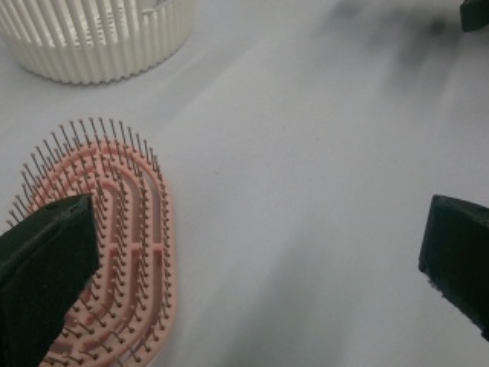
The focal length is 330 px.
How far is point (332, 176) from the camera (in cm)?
20.2
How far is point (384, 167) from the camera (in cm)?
21.0
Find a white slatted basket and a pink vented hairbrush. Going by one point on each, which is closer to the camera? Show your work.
White slatted basket: pixel (81, 42), depth ≈ 20.5 cm
Pink vented hairbrush: pixel (95, 159), depth ≈ 18.0 cm
Comparison: 18.0 < 20.5
Closer: pink vented hairbrush
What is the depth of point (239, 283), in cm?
16.0
